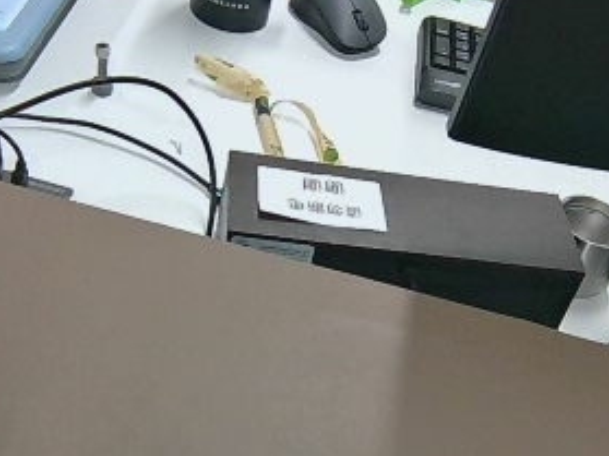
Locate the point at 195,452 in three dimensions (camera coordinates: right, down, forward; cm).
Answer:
(-4.6, 9.4, 42.2)

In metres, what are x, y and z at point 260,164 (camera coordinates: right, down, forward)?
(-0.027, -0.040, 0.646)

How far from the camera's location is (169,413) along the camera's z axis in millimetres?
436

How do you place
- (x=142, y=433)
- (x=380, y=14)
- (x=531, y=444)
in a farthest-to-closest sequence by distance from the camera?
(x=380, y=14)
(x=531, y=444)
(x=142, y=433)

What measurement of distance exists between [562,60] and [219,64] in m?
0.341

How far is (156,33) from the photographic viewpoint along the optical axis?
2.854ft

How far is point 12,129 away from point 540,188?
404 millimetres

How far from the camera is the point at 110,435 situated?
16.59 inches

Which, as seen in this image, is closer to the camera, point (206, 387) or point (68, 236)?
point (206, 387)

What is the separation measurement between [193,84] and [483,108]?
319 millimetres

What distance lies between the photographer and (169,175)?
729mm

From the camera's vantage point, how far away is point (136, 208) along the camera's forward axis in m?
0.696

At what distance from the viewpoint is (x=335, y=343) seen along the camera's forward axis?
0.486 m

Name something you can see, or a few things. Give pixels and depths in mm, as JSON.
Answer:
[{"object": "mouse", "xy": [337, 12], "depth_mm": 910}, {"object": "black keyboard", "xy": [448, 64], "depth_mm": 891}]

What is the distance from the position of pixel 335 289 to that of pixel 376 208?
131mm

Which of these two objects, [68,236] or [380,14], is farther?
[380,14]

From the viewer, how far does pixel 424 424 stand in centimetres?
45.8

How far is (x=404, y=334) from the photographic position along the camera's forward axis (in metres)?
0.499
